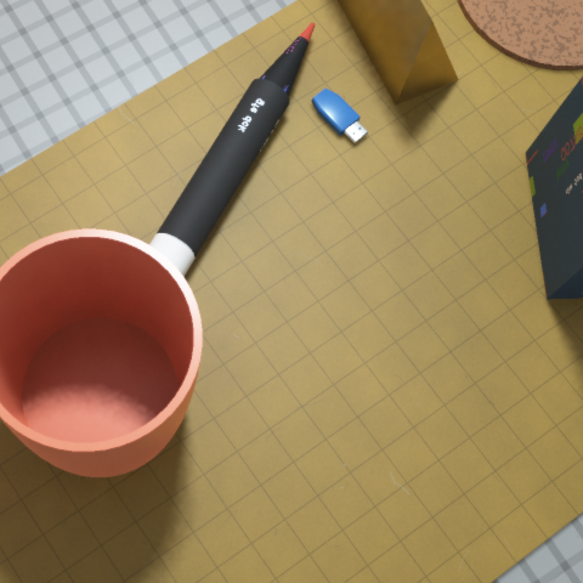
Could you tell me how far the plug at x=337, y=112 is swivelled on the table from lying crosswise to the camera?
47 deg
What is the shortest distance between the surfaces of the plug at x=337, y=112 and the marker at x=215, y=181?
1 centimetre
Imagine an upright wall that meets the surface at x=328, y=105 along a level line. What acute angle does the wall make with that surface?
87 deg
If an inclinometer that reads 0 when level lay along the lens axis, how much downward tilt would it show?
70 deg
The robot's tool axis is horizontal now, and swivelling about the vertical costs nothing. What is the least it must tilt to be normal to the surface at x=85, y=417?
90 deg
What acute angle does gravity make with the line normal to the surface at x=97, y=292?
86 deg
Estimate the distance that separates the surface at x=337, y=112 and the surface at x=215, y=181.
7 centimetres
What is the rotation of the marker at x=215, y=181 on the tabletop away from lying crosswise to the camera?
62 deg
